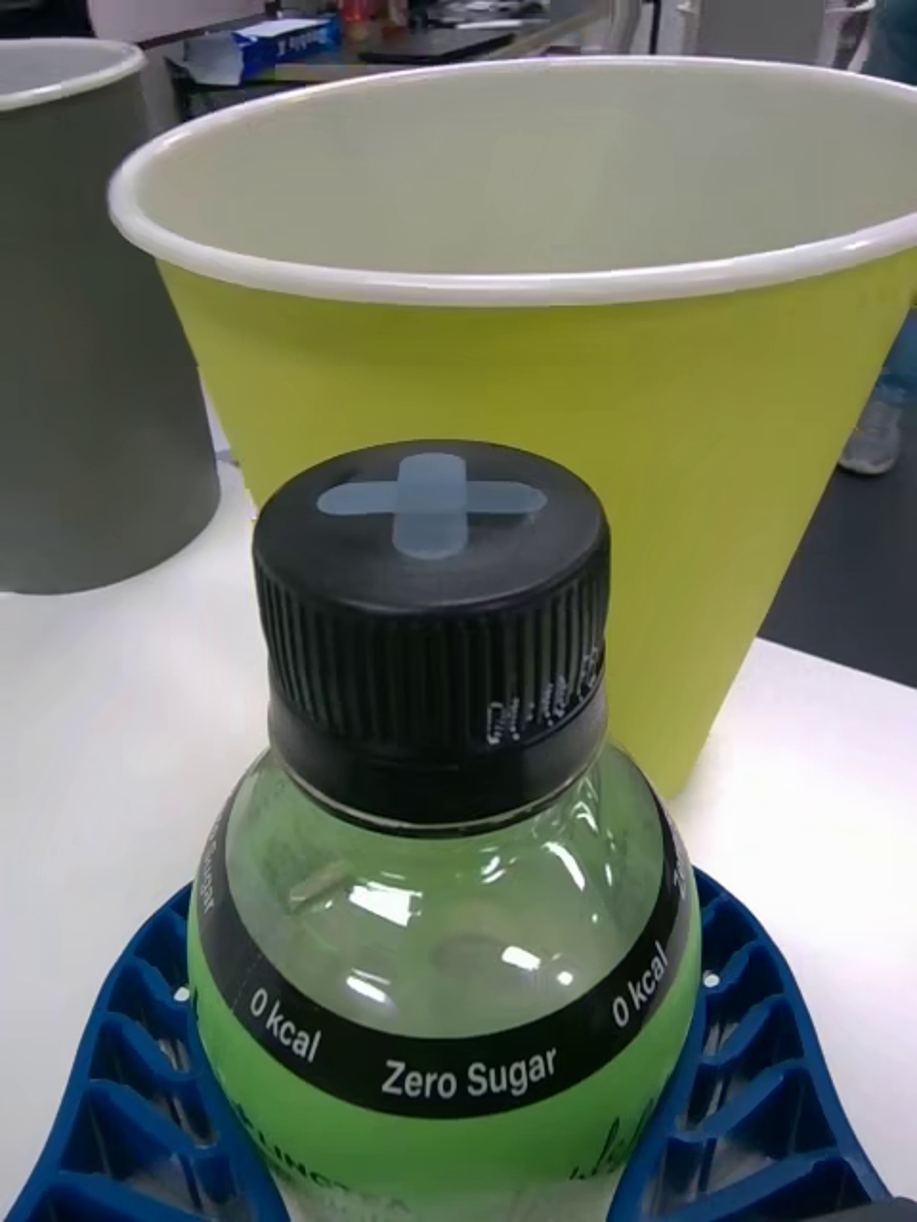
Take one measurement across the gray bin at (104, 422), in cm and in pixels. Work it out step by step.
Physical span ≈ 27.1 cm
Edges: (109, 42), (109, 581)
Span in pixels = 581 − 42 = 539 px
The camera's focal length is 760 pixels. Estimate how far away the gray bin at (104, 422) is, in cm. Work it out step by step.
Depth = focal length × physical span ÷ span in pixels = 760 × 27.1 ÷ 539 = 38.2 cm
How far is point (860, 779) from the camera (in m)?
0.306
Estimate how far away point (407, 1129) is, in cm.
7.9
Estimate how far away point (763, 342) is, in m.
0.130
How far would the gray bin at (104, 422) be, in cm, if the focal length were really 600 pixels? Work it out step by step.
Depth = focal length × physical span ÷ span in pixels = 600 × 27.1 ÷ 539 = 30.2 cm
